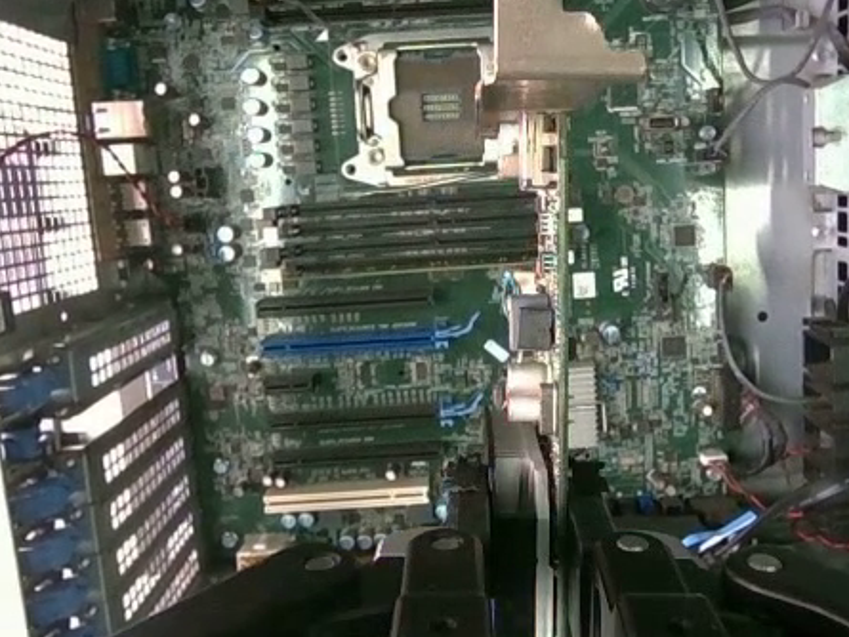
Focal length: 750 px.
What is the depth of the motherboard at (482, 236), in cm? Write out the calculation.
Actual span ≈ 29.9 cm
Edges: (132, 251), (721, 226)
Span in pixels = √((721 − 132)² + (251 − 226)²) = 590 px
Distance from the camera = focal length × actual span ÷ span in pixels = 750 × 29.9 ÷ 590 = 38.0 cm
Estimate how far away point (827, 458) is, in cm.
33.8
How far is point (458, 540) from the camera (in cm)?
10.9
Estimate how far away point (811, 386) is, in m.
0.348
